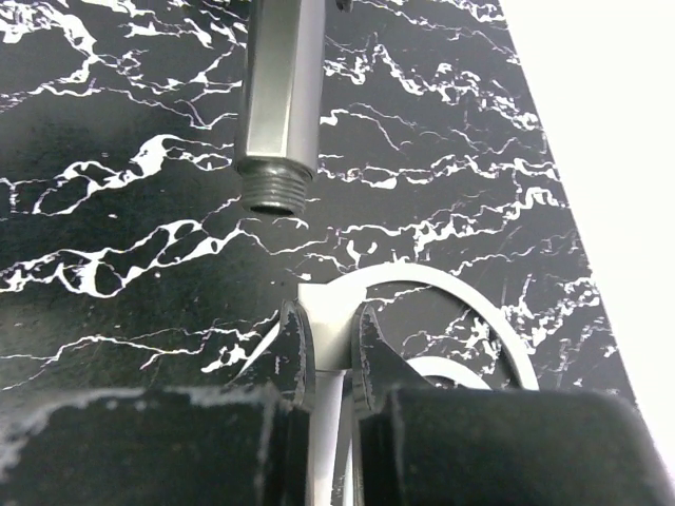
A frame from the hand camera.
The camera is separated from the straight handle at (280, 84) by 12.0 centimeters.
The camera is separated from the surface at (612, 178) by 52.3 centimeters.
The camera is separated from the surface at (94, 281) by 20.9 centimeters.
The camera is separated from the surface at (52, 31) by 22.7 centimeters.
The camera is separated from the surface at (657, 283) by 50.3 centimeters.
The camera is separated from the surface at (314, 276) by 28.9 centimeters.
